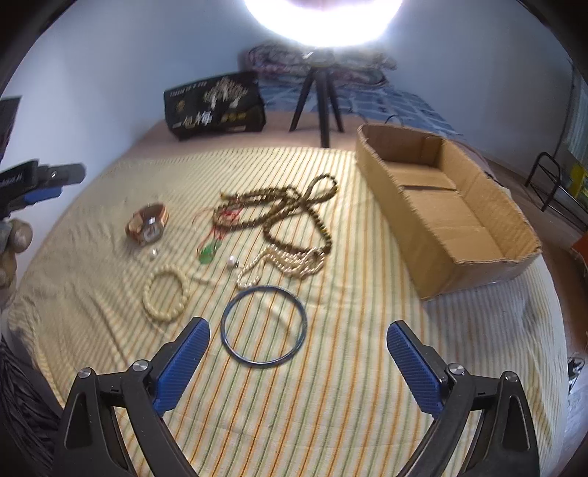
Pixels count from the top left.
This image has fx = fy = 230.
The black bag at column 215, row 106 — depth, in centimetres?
39.3 centimetres.
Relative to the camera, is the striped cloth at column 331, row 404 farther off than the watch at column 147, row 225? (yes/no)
no
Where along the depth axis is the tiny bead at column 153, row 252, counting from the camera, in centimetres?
Depth: 22.5 centimetres.
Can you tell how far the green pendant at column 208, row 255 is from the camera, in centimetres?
About 22.1 centimetres.
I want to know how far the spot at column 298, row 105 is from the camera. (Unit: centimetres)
Its depth is about 38.9 centimetres.
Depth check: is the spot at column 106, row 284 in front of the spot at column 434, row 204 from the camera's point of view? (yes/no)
yes
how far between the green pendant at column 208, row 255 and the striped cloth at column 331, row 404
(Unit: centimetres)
approx 17.9 centimetres
